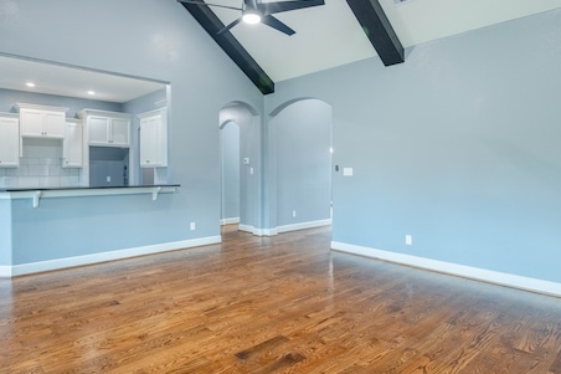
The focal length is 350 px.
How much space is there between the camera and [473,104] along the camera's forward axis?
13.2 feet

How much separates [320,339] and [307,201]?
190 inches

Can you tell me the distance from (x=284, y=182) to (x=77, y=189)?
366cm

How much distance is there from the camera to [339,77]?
529 centimetres

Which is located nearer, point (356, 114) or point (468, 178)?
point (468, 178)

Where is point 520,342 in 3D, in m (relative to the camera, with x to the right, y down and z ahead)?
(1.73, 1.12, 2.62)

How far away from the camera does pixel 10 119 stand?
19.0 ft

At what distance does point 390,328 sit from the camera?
9.14 ft

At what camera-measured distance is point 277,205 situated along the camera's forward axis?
666 centimetres

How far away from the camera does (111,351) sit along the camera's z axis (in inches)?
91.3

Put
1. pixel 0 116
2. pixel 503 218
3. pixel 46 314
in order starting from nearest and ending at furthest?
pixel 46 314 < pixel 503 218 < pixel 0 116

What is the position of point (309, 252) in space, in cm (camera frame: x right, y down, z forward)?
(42, 98, 523)

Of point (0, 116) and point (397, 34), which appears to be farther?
point (0, 116)

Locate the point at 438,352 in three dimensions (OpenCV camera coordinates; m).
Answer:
(1.07, 1.12, 2.44)

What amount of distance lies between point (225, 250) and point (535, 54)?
4.47 m

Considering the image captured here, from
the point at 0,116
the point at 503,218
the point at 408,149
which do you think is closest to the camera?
the point at 503,218

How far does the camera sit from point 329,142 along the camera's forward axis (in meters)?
7.68

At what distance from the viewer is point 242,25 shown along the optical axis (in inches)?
208

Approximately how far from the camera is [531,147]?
3679mm

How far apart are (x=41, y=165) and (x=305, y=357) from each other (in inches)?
248

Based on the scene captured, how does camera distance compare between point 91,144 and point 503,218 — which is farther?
point 91,144

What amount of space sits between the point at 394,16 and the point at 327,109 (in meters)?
3.22

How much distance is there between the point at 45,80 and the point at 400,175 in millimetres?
5428
